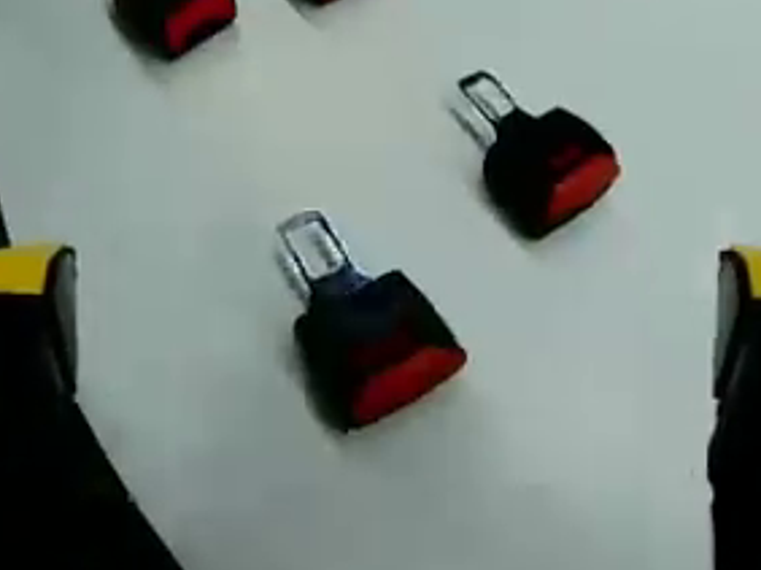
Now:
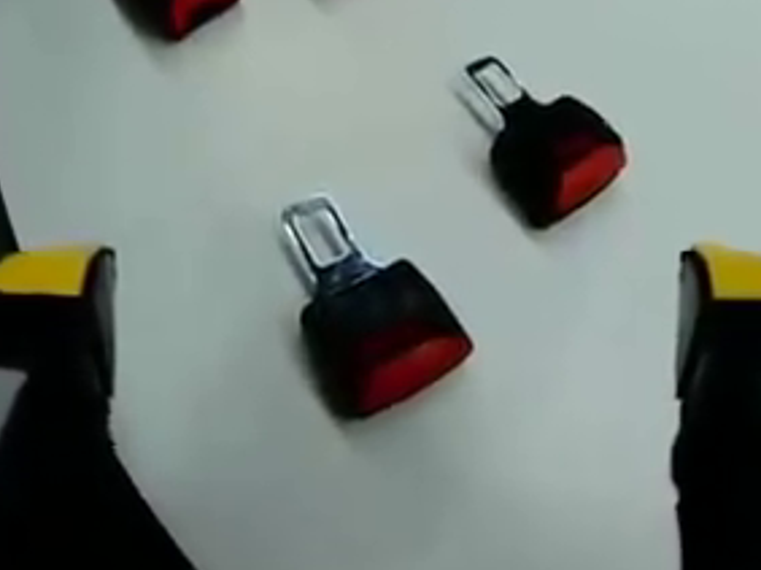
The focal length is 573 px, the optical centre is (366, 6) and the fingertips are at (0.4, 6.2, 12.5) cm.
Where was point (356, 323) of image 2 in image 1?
[349, 334]
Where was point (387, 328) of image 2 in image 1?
[380, 338]
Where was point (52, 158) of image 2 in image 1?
[49, 174]
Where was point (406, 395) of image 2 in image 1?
[400, 406]
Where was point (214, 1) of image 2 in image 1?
[209, 21]
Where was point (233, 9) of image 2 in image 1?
[228, 29]
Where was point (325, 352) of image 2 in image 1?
[318, 363]
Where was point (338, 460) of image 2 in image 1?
[333, 470]
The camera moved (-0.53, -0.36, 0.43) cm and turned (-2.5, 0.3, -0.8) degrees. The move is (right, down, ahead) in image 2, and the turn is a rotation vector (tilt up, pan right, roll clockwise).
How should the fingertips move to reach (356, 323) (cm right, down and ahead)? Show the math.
Match in image 1: (349, 334)
Lens distortion: too large to triangulate
Estimated depth ≈ 17.4 cm
Right of the camera ≈ -0.3 cm
Down from the camera ≈ 10.8 cm
Offset = (right, down, depth) - fingertips = (-0.3, 10.8, 17.4) - (0.4, 6.2, 12.5) = (-0.7, 4.6, 4.9) cm
Would closing now pinch that exact spot? no
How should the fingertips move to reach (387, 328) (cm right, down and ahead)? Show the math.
Match in image 1: (380, 338)
Lens distortion: too large to triangulate
Estimated depth ≈ 17.2 cm
Right of the camera ≈ 0.7 cm
Down from the camera ≈ 10.9 cm
Offset = (right, down, depth) - fingertips = (0.7, 10.9, 17.2) - (0.4, 6.2, 12.5) = (0.3, 4.7, 4.7) cm
Would closing now pinch that exact spot? no
